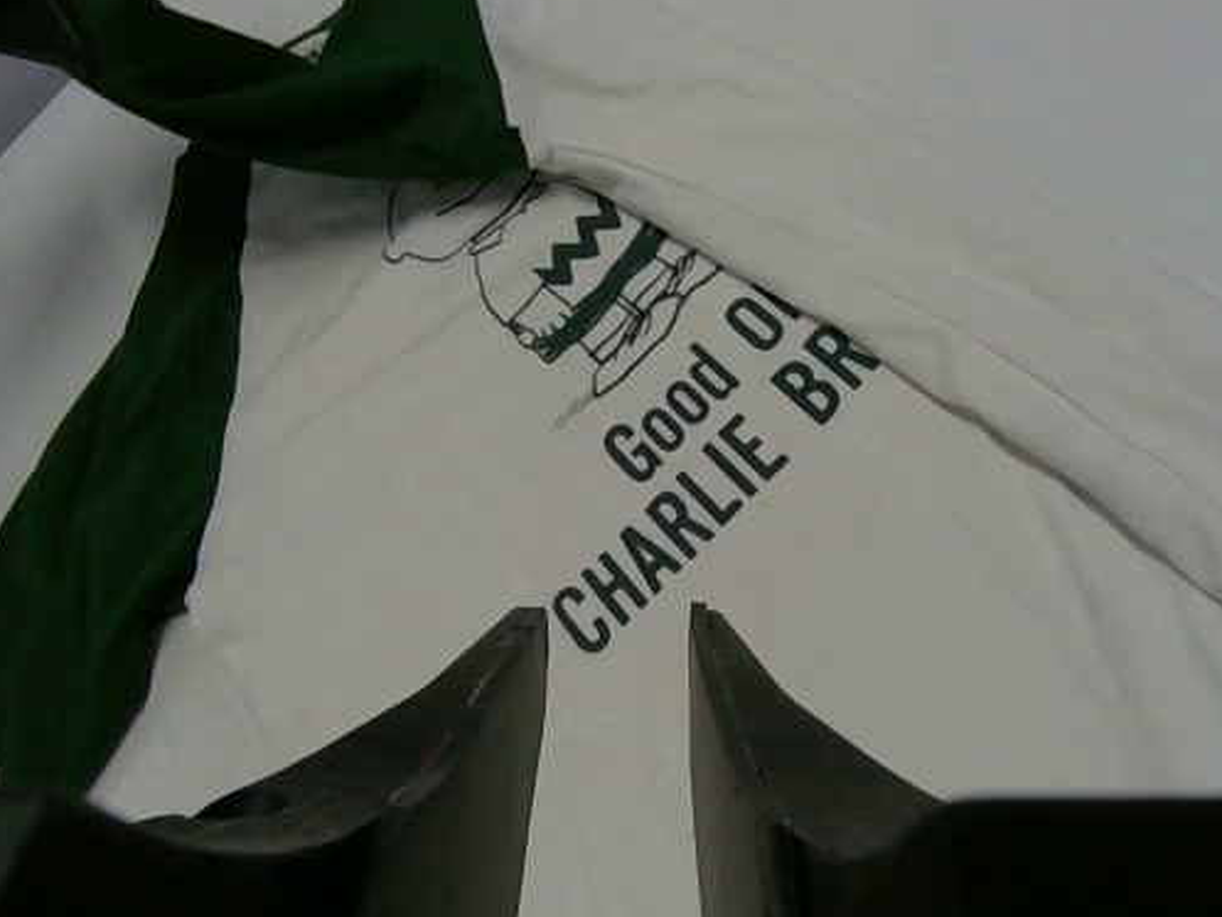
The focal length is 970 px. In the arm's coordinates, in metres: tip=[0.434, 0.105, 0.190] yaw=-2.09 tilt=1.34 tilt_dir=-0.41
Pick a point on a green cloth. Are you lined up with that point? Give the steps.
Green cloth: pixel (92, 561)
Spot straight below the gripper: (875, 795)
Error right in the picture: about -0.376 m
Error up in the picture: about 0.133 m
Picture right, in the arm's axes = (cos(yaw), sin(yaw)) = (cos(-2.09), sin(-2.09)) = (-0.496, -0.868)
Picture up, in the arm's axes = (-sin(yaw), cos(yaw)) = (0.868, -0.496)
Move = error right * picture right + error up * picture up = -0.376 * (-0.496, -0.868) + 0.133 * (0.868, -0.496) = (0.302, 0.260) m
Target = tip + move = (0.434, 0.105) + (0.302, 0.260) = (0.736, 0.365) m
Length of the move = sqrt(0.302^2 + 0.260^2) = 0.399 m
Lined up (within 0.02 m)? 0.399 >= 0.02, so no
